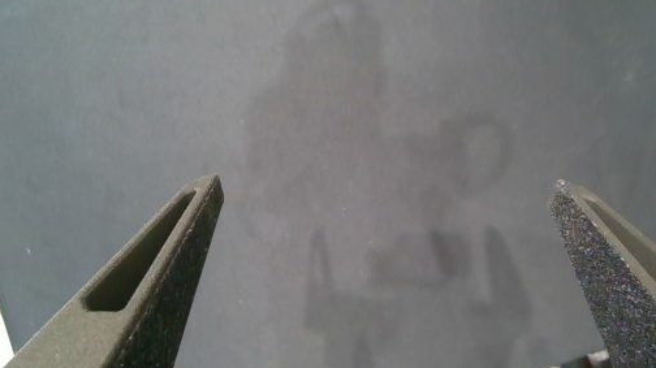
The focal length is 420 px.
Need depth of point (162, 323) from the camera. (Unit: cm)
8.5
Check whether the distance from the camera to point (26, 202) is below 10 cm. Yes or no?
No
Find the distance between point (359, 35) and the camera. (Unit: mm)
277
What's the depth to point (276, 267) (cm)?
27.5
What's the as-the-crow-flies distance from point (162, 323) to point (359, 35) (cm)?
23.5
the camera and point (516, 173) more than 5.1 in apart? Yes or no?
Yes
